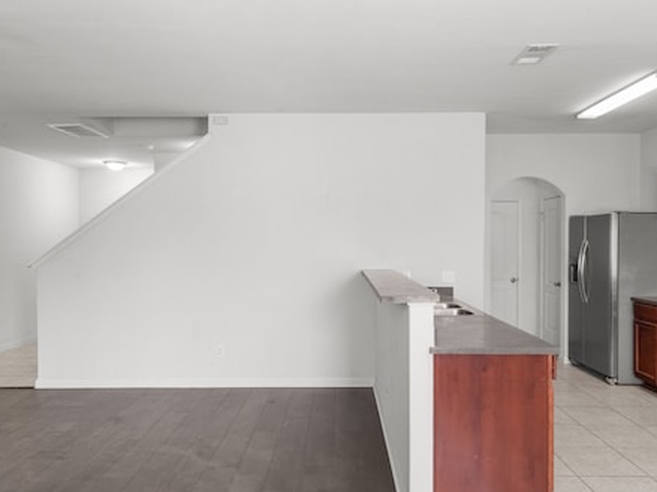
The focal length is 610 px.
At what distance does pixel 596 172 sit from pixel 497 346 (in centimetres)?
443

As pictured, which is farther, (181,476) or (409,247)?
(409,247)

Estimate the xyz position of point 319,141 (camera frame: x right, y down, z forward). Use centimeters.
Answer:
(-8, -96, 563)

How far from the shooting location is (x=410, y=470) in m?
2.88

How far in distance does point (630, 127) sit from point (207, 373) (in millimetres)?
4866

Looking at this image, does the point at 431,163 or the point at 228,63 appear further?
the point at 431,163

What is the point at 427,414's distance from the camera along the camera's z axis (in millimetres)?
2880

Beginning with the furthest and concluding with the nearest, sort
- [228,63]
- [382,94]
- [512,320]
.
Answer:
[512,320] > [382,94] > [228,63]

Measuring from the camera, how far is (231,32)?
352 cm

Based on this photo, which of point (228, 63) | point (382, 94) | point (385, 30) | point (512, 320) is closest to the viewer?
point (385, 30)

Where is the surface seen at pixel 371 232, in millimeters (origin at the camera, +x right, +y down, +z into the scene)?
(403, -123, 5613)

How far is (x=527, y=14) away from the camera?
10.5 ft

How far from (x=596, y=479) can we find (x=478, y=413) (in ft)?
3.54

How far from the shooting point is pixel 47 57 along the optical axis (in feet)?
13.1

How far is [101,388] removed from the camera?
562cm

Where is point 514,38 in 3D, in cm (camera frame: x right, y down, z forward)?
(109, -122, 357)

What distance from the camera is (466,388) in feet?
9.46

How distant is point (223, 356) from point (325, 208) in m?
1.67

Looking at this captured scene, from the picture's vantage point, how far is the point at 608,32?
11.4ft

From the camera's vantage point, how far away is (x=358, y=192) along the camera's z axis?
18.5 ft

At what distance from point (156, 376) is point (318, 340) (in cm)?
154

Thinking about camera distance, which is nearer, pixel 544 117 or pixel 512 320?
pixel 544 117

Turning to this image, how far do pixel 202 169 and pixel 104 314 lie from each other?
64.5 inches
